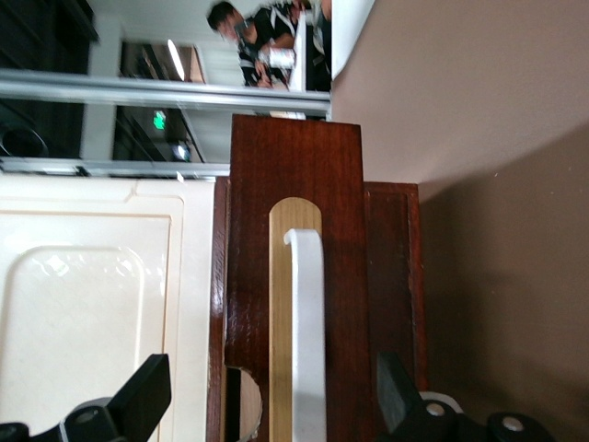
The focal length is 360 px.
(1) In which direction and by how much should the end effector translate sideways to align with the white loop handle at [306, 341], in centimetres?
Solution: Right by 1.6 cm.
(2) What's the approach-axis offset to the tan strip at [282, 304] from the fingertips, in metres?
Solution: 0.024 m.
